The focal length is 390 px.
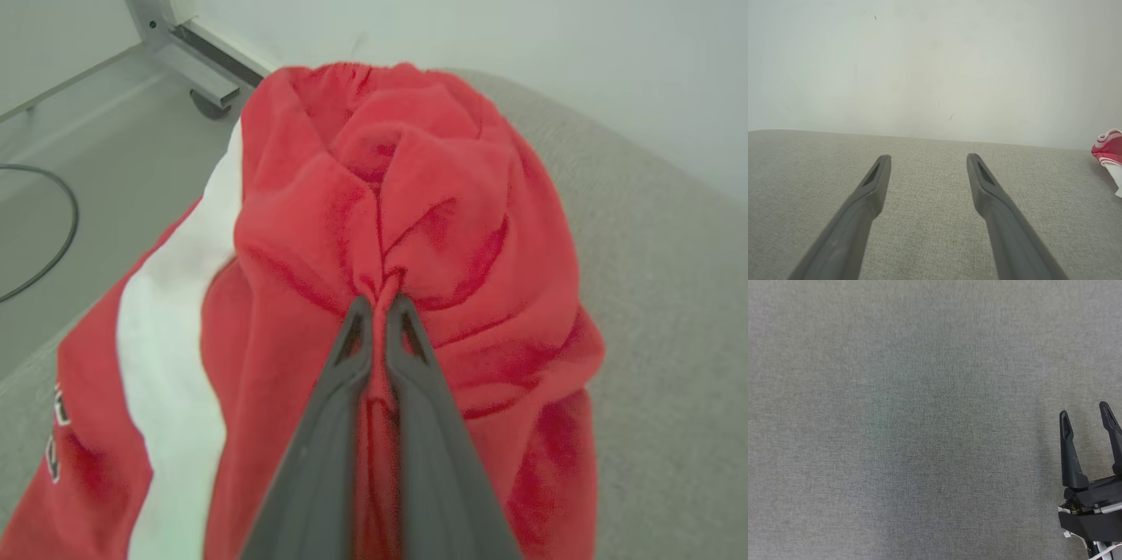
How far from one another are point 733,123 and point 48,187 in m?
0.861

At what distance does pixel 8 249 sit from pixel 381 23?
23.30 inches

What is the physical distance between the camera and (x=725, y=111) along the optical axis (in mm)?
302

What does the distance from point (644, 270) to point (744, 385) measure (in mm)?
70

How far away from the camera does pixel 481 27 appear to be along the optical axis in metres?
0.374

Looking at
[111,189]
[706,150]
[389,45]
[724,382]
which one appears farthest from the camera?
[111,189]

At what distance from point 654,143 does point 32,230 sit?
0.792 meters

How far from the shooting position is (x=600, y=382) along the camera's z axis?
0.526 feet

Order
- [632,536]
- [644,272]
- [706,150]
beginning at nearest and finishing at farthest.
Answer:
1. [632,536]
2. [644,272]
3. [706,150]

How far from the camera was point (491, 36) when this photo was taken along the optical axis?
374mm

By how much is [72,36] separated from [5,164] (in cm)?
23.3

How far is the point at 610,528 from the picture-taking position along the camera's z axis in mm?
132

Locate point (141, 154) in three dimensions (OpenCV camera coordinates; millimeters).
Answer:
(-390, -211, 645)

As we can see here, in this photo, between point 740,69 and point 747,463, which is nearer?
point 747,463

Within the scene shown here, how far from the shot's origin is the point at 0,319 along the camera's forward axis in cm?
46.6

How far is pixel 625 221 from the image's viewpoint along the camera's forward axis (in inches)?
8.65

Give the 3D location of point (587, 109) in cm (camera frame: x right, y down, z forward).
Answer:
(19.9, -16.1, 36.2)

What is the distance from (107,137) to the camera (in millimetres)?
658

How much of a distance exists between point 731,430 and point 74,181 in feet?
2.657

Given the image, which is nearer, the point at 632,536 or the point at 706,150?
the point at 632,536

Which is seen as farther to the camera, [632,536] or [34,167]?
[34,167]

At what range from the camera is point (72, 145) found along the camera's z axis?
65.0cm

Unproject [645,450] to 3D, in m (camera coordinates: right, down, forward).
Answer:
(0.108, 0.069, 0.148)
